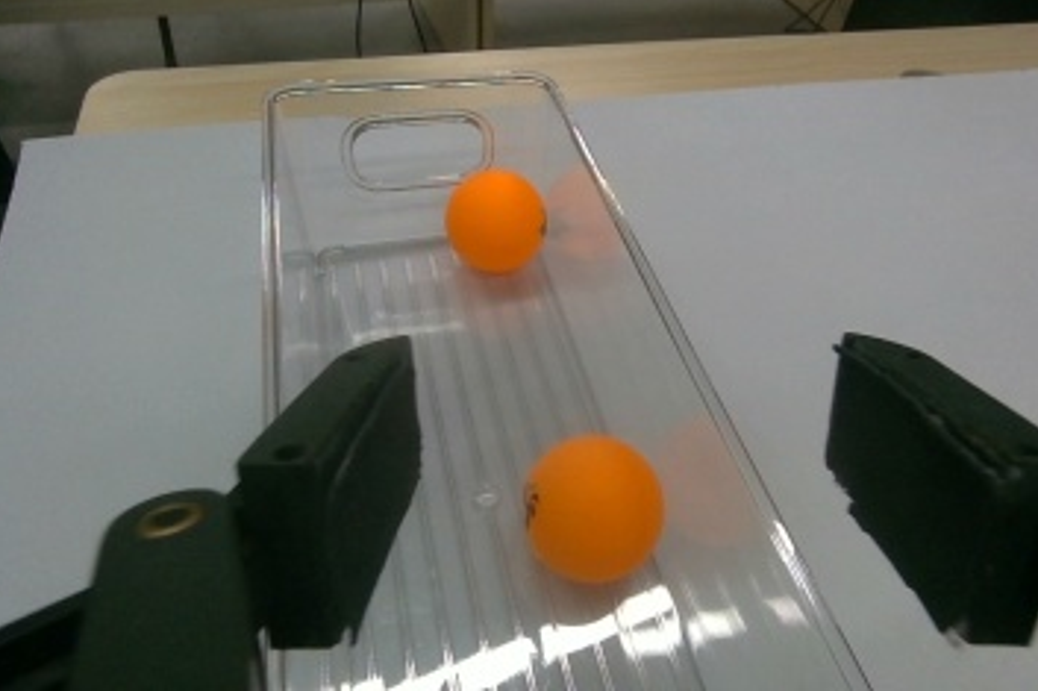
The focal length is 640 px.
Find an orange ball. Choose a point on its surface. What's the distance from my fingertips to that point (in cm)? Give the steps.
Where the fingertips would meet: pixel (616, 380), depth ≈ 11.4 cm
Orange ball: pixel (595, 495), depth ≈ 16.7 cm
Forward = object depth − fingertip depth = 16.7 − 11.4 = 5.3 cm
Right of the fingertips ≈ -0.1 cm
Down from the fingertips ≈ 3.4 cm
Straight-line distance = √(forward² + right² + down²) = √(5.3² + (-0.1)² + 3.4²) = 6.3 cm
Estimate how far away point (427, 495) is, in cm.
20.6
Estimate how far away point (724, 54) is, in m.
0.460
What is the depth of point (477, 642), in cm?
18.1
